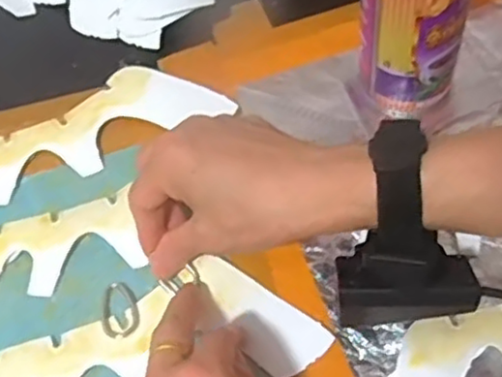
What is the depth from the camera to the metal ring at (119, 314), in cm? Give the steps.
Edges: (119, 282), (119, 338)
Real size across the line of sight: about 3.2 cm
Size in pixels = 338 - 282 = 56 px
Focal length: about 680 px
Distance = focal length * real size / size in pixels = 680 * 3.2 / 56 = 38.9 cm
